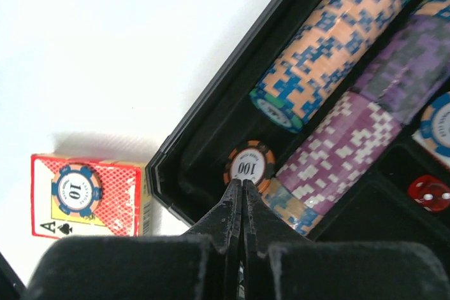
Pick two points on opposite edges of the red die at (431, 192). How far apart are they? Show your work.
Actual size ~ 2.0 cm
Edges: (420, 206), (441, 181)
Size in the image = sqrt((441 - 420)**2 + (206 - 181)**2) = 33 px
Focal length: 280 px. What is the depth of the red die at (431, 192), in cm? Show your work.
Depth = focal length * actual size / size in the image = 280 * 2.0 / 33 = 17.0 cm
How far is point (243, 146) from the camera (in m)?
0.19
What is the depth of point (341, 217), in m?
0.18
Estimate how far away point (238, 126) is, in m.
0.18
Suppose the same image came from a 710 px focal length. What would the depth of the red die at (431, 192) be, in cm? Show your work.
Depth = focal length * actual size / size in the image = 710 * 2.0 / 33 = 43.0 cm
